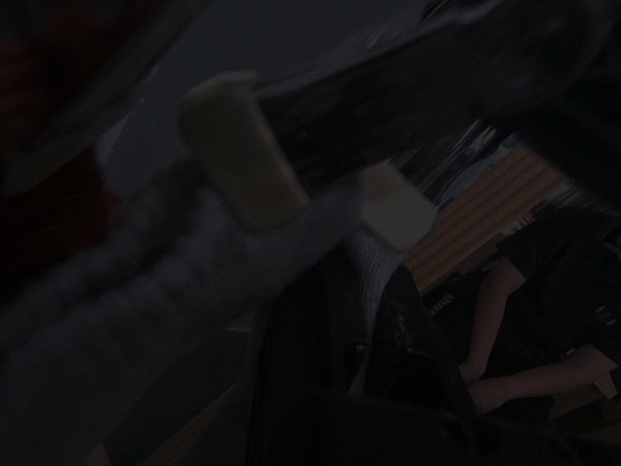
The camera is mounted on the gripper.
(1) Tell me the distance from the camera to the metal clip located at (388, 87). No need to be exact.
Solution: 6 cm
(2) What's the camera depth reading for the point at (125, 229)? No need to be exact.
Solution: 6 cm
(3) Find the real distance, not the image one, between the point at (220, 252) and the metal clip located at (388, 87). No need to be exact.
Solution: 4 cm
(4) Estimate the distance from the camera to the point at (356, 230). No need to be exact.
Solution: 7 cm
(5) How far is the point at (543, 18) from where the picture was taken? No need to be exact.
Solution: 6 cm
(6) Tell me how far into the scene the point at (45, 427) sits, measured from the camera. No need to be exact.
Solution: 6 cm
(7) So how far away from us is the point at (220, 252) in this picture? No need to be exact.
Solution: 6 cm
